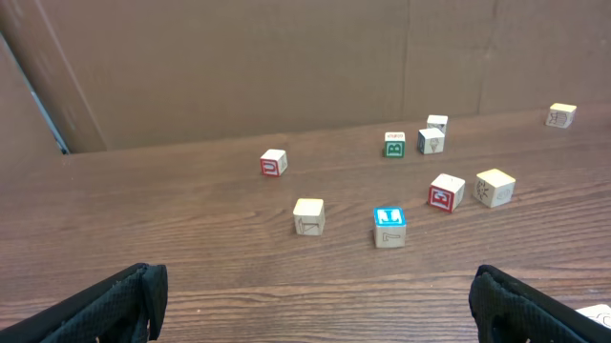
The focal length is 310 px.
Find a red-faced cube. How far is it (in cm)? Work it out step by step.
Position in the image: (446, 190)
Edges: (429, 187), (461, 198)
Apparent span = √((461 − 429)² + (198 − 187)²) = 34 px
Real span ≈ 3.7 cm
Depth = focal length × real span / apparent span = 310 × 3.7 / 34 = 33.7 cm
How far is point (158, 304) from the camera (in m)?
0.093
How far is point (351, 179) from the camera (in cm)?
44.4
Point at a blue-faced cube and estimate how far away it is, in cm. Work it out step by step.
Position in the image: (391, 224)
Edges: (390, 207), (390, 247)
Apparent span = 247 − 207 = 40 px
Real span ≈ 4.1 cm
Depth = focal length × real span / apparent span = 310 × 4.1 / 40 = 31.8 cm
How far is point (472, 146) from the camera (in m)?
0.488
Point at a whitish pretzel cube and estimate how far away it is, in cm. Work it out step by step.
Position in the image: (495, 184)
Edges: (489, 206), (498, 170)
Apparent span = √((498 − 489)² + (206 − 170)²) = 37 px
Real span ≈ 4.5 cm
Depth = focal length × real span / apparent span = 310 × 4.5 / 37 = 37.7 cm
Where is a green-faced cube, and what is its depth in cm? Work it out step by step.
Position in the image: (395, 137)
Edges: (395, 132), (395, 157)
Apparent span = 157 − 132 = 25 px
Real span ≈ 3.8 cm
Depth = focal length × real span / apparent span = 310 × 3.8 / 25 = 47.1 cm
